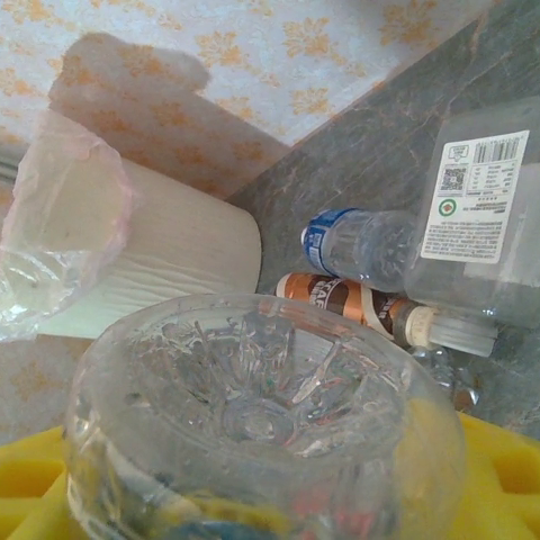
the bottle at [408, 323] distance from lens	329 millimeters
the white label at [478, 171] depth value	289 millimeters
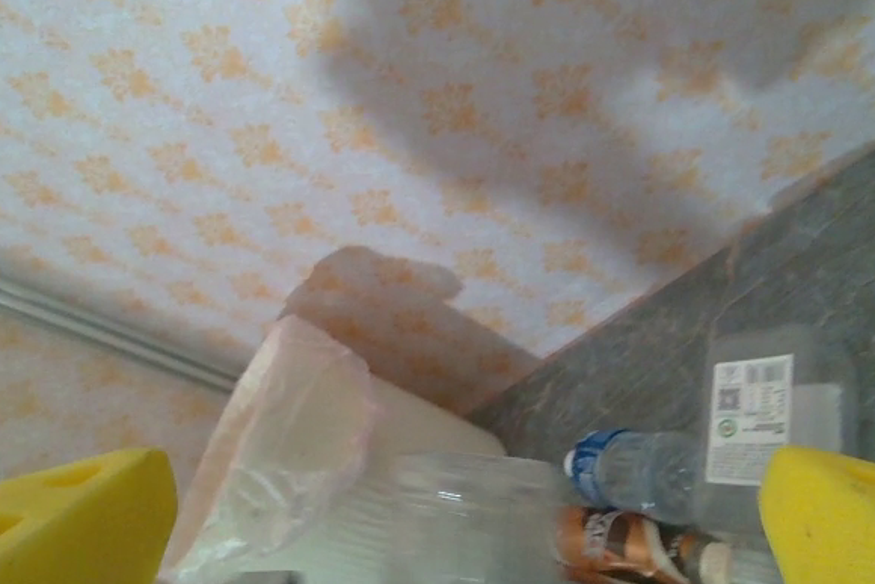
the white label distance from lens	385 millimeters
the bottle at [626, 470] depth value	441 millimeters
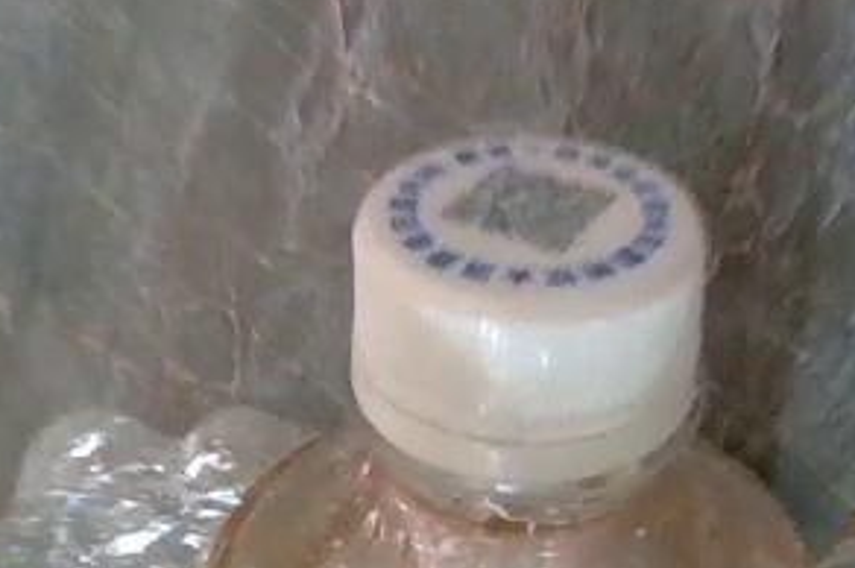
the white cap at [528, 267] distance from lens	89 millimeters
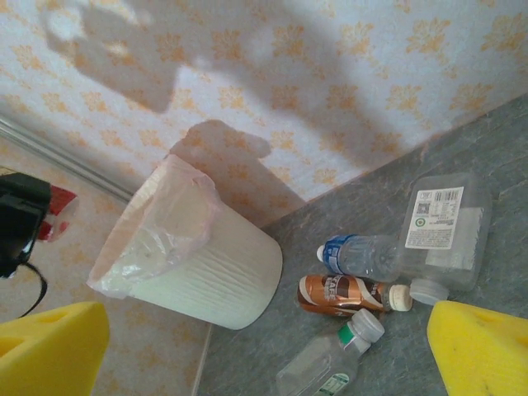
the white label at [435, 212] distance from lens	404 millimeters
